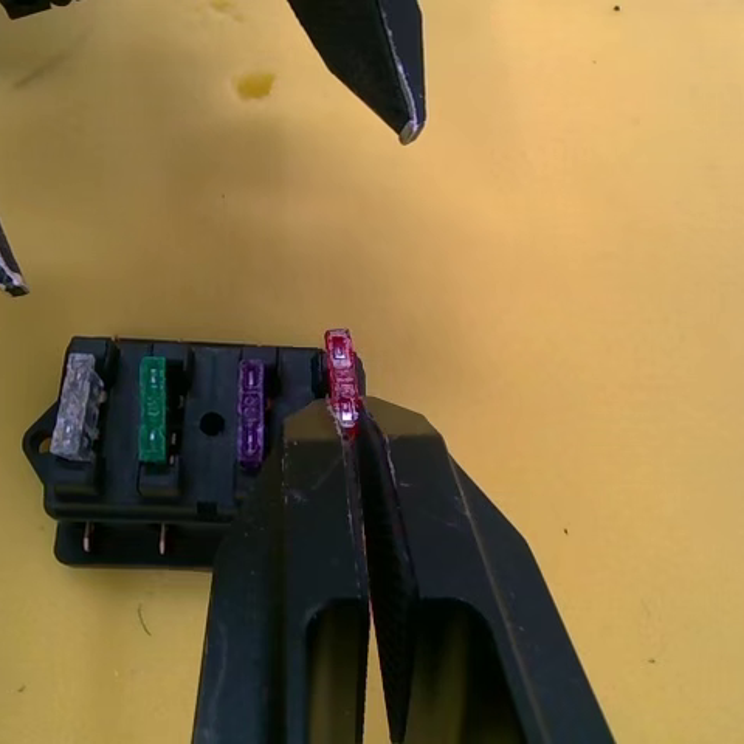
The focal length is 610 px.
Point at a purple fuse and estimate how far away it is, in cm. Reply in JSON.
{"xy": [253, 368], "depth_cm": 13.2}
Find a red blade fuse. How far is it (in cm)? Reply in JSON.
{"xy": [343, 378], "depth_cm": 11.0}
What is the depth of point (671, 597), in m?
0.140
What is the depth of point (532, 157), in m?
0.188
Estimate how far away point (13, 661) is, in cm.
12.7
